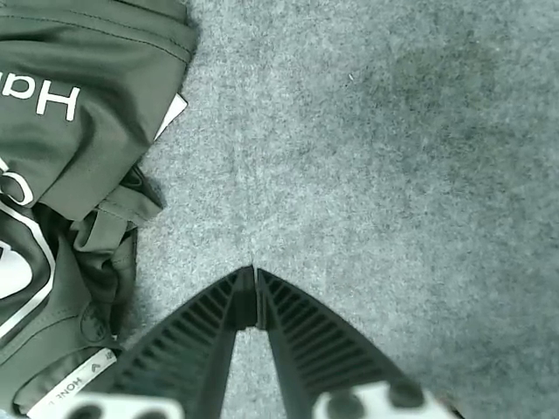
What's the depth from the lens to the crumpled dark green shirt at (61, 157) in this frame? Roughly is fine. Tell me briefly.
Around 0.20 m.
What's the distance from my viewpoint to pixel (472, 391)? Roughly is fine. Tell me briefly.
Roughly 0.23 m.
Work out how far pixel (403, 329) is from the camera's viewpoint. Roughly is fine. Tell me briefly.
0.24 m or so.
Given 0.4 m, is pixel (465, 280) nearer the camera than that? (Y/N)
Y
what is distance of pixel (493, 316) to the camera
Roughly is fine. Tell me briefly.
The depth is 0.23 m.
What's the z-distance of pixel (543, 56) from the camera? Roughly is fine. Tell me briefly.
It's about 0.21 m away.
